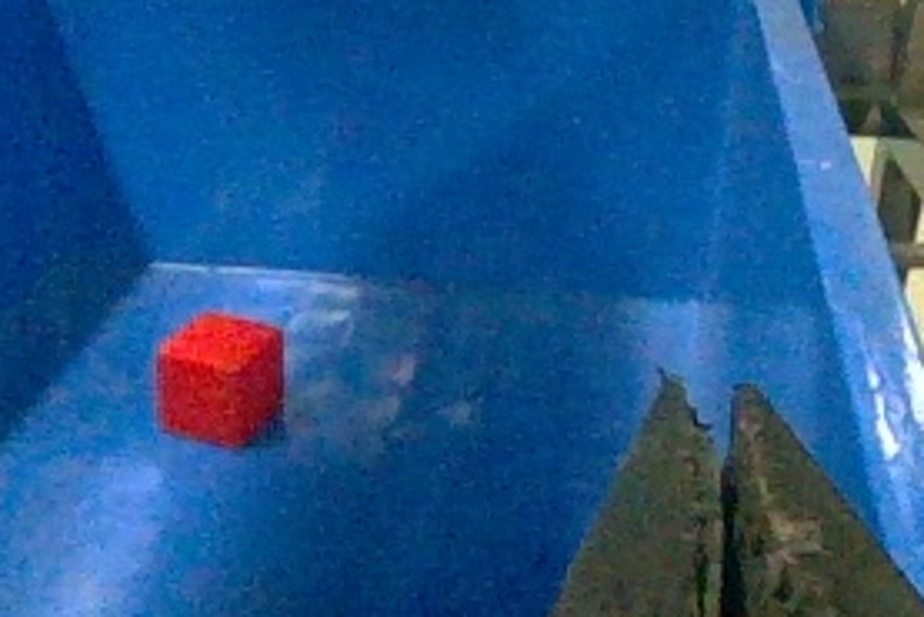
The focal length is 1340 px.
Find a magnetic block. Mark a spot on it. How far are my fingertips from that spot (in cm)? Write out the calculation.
Where the fingertips would meet: at (705, 423), depth ≈ 10.1 cm
Magnetic block: at (225, 378), depth ≈ 50.2 cm
Forward = object depth − fingertip depth = 50.2 − 10.1 = 40.1 cm
Right of the fingertips ≈ -14.4 cm
Down from the fingertips ≈ 7.4 cm
Straight-line distance = √(forward² + right² + down²) = √(40.1² + (-14.4)² + 7.4²) = 43.2 cm
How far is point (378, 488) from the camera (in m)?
0.500
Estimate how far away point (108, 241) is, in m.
0.643
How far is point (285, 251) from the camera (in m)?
0.644
